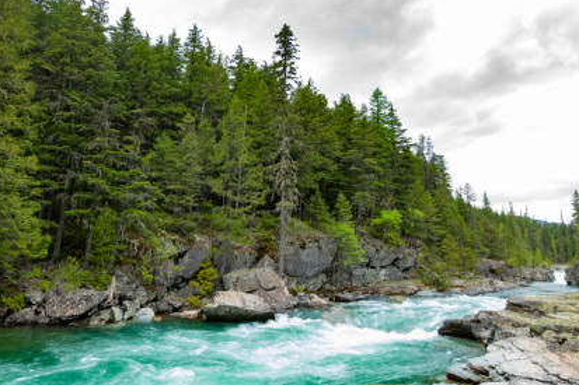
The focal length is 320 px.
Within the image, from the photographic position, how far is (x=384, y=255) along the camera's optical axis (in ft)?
119

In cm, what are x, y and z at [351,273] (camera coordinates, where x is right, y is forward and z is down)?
(604, 3236, 792)

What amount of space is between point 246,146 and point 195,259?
32.9ft

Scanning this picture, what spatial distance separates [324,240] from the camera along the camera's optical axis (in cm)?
2962

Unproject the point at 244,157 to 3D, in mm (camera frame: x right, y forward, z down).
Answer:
(-3645, 25645, -2895)

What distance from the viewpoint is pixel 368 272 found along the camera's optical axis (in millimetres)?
33827

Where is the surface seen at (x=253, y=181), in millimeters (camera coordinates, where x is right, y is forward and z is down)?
(-3032, 26312, -999)

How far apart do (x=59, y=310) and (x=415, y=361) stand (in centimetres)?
1573

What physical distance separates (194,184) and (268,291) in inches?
379

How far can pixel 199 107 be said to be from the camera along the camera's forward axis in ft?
108

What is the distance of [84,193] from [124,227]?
3.18 metres

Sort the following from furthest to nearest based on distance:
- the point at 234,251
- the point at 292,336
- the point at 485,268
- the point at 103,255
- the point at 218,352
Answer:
the point at 485,268, the point at 234,251, the point at 103,255, the point at 292,336, the point at 218,352

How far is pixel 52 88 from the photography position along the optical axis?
64.2ft

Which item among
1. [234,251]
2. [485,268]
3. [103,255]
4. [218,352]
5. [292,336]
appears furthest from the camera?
[485,268]

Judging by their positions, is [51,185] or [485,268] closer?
[51,185]

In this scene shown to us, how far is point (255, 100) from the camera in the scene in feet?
103

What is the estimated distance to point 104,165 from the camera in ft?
63.8

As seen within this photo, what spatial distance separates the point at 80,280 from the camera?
1718 centimetres

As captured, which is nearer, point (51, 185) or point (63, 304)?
point (63, 304)

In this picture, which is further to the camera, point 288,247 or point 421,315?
point 288,247

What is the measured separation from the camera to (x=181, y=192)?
2561 centimetres

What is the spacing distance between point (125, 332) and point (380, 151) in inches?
1316

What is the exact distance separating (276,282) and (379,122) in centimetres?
3036
